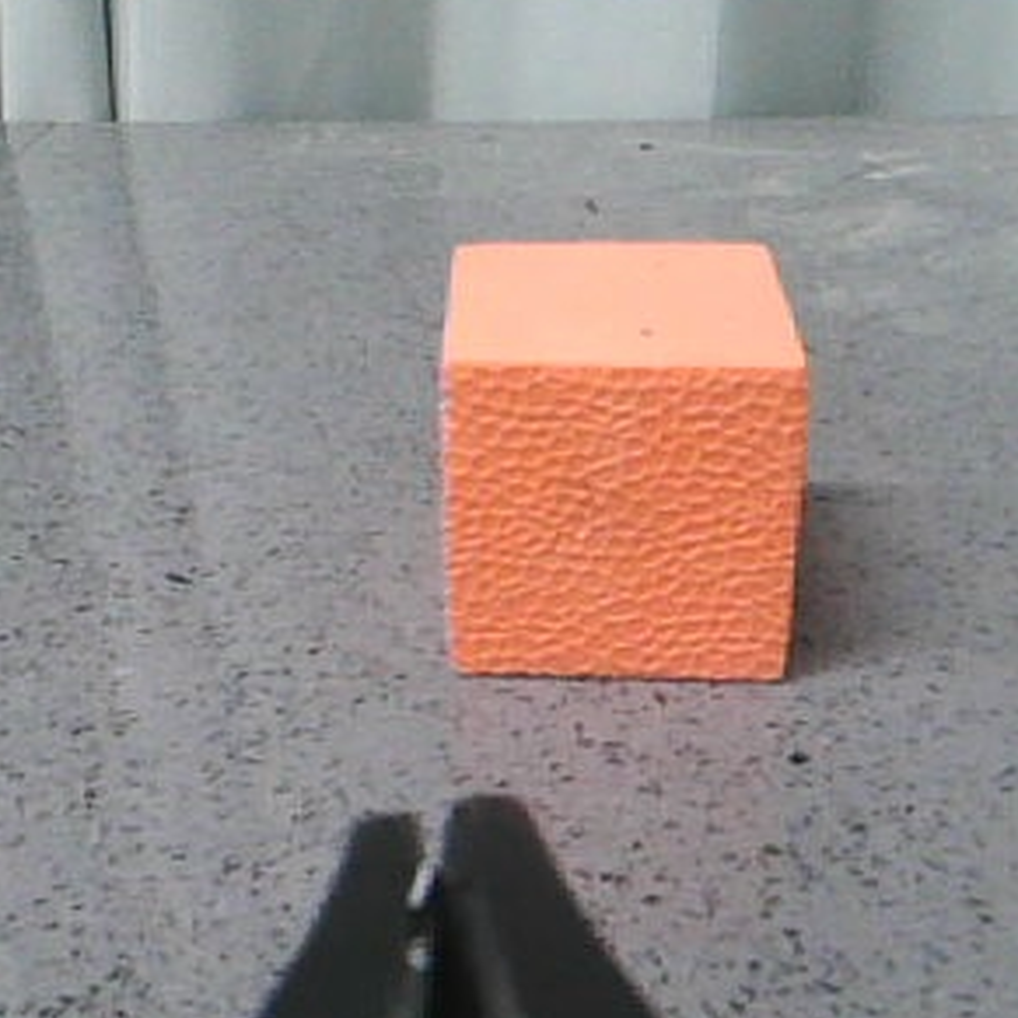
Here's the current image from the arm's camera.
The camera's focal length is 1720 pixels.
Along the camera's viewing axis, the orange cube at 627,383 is 27.5 cm out.
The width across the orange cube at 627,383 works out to 5.8 cm.
